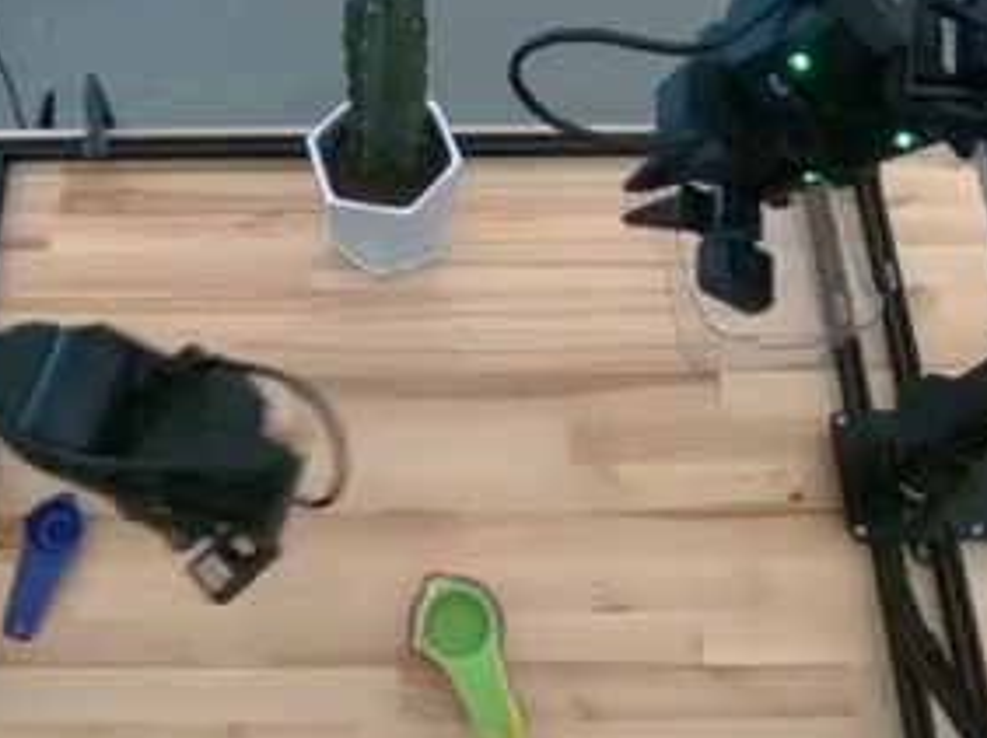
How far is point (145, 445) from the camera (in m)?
0.590
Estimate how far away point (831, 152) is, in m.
0.614
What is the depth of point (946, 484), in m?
0.928
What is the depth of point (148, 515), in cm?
70.8
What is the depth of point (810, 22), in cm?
53.8
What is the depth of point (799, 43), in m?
0.544
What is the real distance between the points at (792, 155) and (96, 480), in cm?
41.5
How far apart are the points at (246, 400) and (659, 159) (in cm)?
30.7
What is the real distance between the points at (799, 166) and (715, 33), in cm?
11.3
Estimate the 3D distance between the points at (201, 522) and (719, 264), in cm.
35.6
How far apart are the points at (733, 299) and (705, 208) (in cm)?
6.3
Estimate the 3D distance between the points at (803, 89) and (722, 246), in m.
0.101
